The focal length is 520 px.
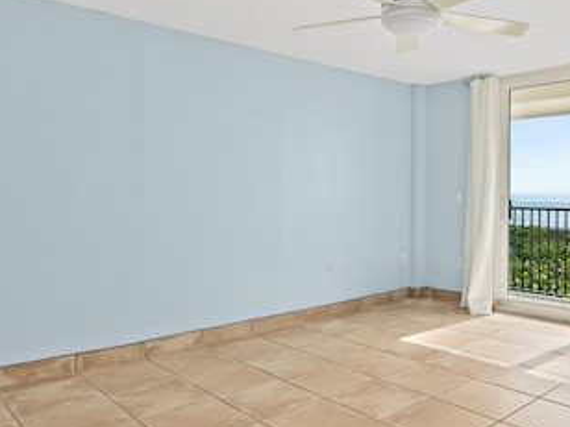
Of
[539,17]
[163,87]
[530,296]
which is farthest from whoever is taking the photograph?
[530,296]

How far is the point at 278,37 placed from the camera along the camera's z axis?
4155mm

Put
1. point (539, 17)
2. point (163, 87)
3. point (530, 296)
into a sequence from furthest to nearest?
point (530, 296)
point (163, 87)
point (539, 17)

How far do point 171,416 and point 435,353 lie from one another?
190 cm

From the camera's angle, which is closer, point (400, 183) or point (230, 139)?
point (230, 139)

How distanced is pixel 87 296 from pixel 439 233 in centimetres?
353

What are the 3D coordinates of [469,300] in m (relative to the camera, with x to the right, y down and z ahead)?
(1.87, 0.88, 4.97)

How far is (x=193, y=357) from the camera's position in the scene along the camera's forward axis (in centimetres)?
398

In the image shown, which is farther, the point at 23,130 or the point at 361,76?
the point at 361,76

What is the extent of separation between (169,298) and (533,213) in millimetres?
3942

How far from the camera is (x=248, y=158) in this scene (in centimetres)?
450

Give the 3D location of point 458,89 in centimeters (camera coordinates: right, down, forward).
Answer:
(189, -134, 537)

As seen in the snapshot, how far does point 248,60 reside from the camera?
177 inches

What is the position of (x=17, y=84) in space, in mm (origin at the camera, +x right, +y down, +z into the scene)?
(-1581, -789, 3556)

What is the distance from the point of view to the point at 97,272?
3828mm

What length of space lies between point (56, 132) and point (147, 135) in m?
0.57

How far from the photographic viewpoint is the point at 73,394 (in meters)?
3.36

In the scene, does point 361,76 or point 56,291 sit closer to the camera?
point 56,291

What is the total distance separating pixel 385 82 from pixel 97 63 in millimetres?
2909

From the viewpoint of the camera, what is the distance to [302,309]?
484cm

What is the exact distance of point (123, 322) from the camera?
3.94m

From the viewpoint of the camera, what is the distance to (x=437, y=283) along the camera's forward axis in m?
5.61

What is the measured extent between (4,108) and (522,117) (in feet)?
14.5
